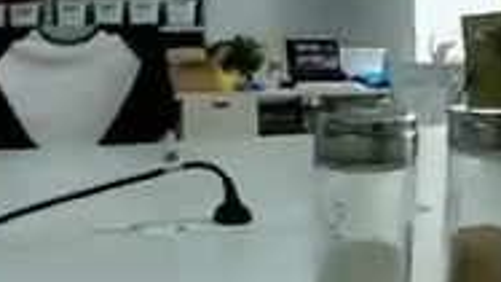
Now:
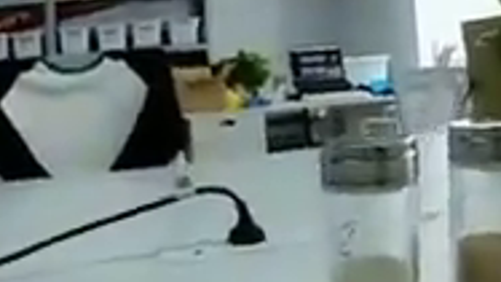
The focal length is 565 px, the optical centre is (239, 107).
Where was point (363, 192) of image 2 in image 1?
[358, 170]
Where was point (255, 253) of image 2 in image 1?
[240, 233]
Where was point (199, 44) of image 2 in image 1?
[196, 25]
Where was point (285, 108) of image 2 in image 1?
[278, 95]
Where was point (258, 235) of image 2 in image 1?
[244, 214]
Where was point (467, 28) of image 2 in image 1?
[467, 22]
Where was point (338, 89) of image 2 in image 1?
[333, 80]
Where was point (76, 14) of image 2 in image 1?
out of view
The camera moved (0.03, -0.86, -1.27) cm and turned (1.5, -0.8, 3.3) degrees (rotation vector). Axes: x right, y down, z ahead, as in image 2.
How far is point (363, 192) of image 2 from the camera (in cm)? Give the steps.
Match in image 1: (358, 170)
Lens distortion: small
Without the rotation = (358, 170) rotated by (-1.5, 0.8, -3.3) degrees = (371, 178)
Parallax in y = 178 − 192 = -14 px
Pixels from centre = 178 − 107 = 71 px
Depth = (focal length × move down − pixels from centre × move ahead) ÷ parallax = (565 × (-0.86) − 71 × (-1.27)) ÷ (-14) = (-485.9 − (-90.17)) ÷ (-14) = -395.73 ÷ (-14) = 28.3 cm
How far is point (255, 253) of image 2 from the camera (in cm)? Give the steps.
Match in image 1: (240, 233)
Lens distortion: small
Without the rotation = (240, 233) rotated by (-1.5, 0.8, -3.3) degrees = (256, 248)
Parallax in y = 248 − 253 = -5 px, too small to triangulate
Depth by eye ≈ 50.2 cm
